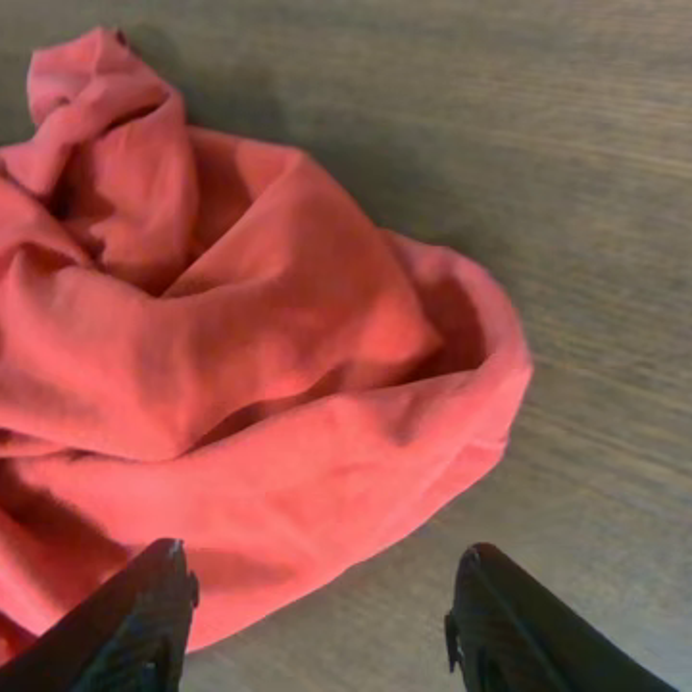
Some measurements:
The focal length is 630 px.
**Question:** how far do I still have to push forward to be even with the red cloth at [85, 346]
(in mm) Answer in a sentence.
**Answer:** Along where the gripper points, the separation between its tips and the red cloth at [85, 346] is 114 millimeters.

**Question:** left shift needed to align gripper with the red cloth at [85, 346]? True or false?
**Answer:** True.

